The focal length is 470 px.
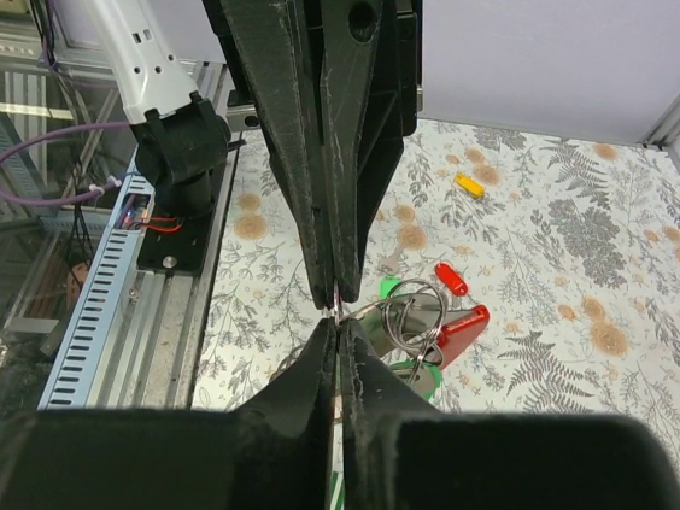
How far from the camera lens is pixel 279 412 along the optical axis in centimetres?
7.6

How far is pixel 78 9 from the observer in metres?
0.69

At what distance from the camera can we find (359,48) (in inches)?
5.22

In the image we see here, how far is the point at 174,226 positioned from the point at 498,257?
40.1cm

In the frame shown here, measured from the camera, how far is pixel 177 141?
0.46 m

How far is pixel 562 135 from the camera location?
2.560 feet

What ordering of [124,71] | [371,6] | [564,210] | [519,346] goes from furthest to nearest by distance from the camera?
[564,210] → [519,346] → [124,71] → [371,6]

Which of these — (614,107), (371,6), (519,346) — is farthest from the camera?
(614,107)

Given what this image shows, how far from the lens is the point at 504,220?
0.65 m

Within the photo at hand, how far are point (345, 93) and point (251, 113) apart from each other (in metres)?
0.07

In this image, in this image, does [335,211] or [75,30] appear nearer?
[335,211]

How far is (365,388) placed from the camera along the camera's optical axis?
0.292 feet

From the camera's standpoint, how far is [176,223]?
0.55m

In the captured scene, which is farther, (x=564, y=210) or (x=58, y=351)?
(x=564, y=210)

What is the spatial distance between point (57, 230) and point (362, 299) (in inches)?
14.15

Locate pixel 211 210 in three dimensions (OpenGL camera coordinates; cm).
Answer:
(-15.5, 5.4, -57.2)

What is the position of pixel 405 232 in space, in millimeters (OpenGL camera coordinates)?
(84, 29, -608)

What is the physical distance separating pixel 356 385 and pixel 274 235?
492mm

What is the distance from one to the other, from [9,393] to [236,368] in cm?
20.6

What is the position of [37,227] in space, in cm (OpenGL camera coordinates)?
(-34.8, 3.2, -54.2)

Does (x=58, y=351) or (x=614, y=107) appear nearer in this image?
(x=58, y=351)

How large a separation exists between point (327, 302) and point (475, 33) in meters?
0.70

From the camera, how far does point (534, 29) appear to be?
0.71m
